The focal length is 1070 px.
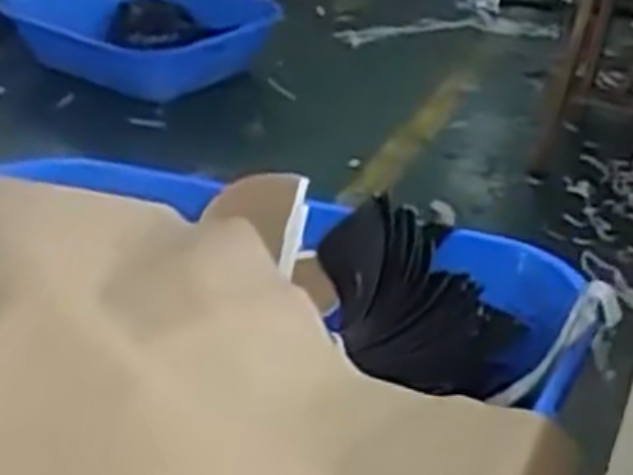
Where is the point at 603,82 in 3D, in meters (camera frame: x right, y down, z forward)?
(0.675, -0.366, 2.446)

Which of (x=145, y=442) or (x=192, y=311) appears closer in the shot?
(x=145, y=442)

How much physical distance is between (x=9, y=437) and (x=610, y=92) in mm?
2062

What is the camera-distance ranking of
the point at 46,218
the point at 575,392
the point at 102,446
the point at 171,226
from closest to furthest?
1. the point at 102,446
2. the point at 575,392
3. the point at 46,218
4. the point at 171,226

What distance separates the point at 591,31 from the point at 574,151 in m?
0.63

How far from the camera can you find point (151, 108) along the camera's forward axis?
8.293ft

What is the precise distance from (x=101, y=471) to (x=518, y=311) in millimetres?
371

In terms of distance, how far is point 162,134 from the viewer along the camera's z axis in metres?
2.51

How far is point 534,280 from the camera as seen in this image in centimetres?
82.4

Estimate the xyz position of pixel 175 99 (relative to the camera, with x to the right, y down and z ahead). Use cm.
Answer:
(-32.8, -33.0, 262.6)

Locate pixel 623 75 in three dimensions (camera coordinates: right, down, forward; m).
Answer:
(0.703, -0.374, 2.375)

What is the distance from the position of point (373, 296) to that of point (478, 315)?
92 mm

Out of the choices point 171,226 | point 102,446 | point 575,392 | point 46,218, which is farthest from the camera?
point 171,226

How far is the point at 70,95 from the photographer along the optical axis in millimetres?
2510

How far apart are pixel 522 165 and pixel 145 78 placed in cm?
91.5

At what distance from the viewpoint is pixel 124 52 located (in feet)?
8.41

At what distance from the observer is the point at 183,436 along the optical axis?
0.59 m

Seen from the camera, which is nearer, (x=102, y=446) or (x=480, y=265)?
(x=102, y=446)

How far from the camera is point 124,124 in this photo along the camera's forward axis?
98.31 inches

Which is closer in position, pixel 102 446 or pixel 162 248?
pixel 102 446

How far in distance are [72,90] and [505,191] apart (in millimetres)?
999

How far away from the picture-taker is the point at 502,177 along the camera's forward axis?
7.589 feet

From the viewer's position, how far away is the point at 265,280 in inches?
30.25
